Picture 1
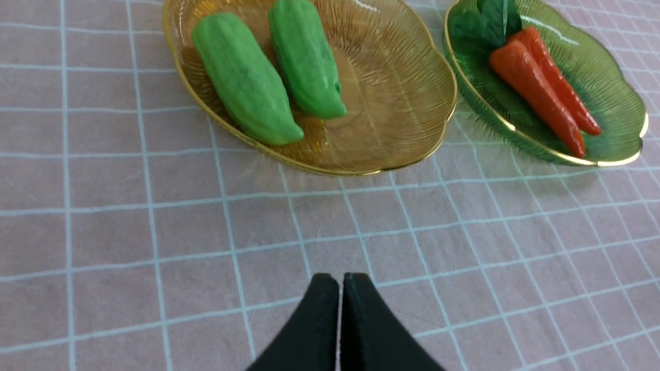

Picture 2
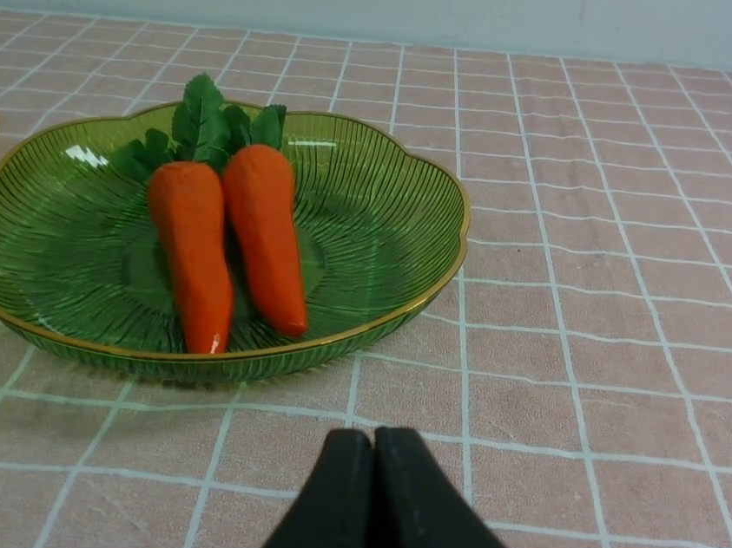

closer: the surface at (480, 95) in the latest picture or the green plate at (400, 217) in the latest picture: The green plate at (400, 217) in the latest picture
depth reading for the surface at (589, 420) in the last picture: 33.8 cm
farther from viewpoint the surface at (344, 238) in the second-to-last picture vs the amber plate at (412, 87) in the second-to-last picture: The amber plate at (412, 87) in the second-to-last picture
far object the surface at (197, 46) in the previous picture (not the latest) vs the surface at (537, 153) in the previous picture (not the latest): The surface at (537, 153) in the previous picture (not the latest)
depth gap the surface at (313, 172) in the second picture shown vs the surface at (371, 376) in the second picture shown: 12.6 cm
